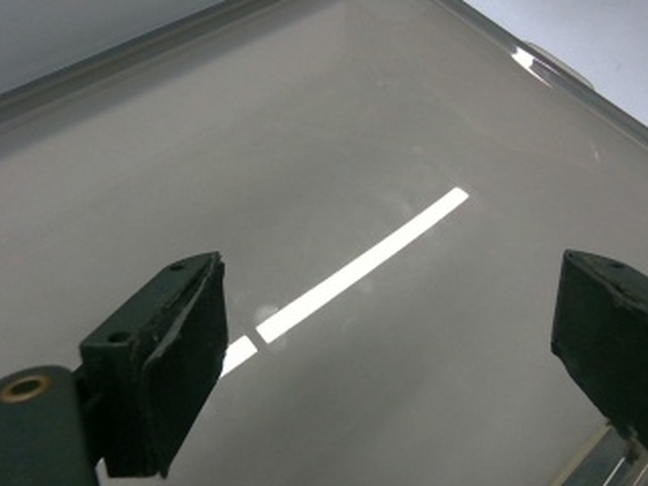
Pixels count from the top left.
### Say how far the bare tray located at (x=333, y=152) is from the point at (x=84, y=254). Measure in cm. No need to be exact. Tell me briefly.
About 9 centimetres, straight-line.

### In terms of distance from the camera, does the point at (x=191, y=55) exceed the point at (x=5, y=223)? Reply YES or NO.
YES

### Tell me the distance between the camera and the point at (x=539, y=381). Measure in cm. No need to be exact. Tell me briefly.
Maybe 13 centimetres.

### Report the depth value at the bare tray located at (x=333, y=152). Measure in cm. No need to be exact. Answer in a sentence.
The bare tray located at (x=333, y=152) sits about 17 centimetres away.

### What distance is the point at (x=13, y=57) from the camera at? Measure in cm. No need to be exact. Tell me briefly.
About 17 centimetres.

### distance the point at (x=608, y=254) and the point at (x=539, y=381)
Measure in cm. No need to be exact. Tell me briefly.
roughly 6 centimetres

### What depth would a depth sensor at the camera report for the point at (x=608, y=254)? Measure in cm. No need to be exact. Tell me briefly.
Roughly 15 centimetres.

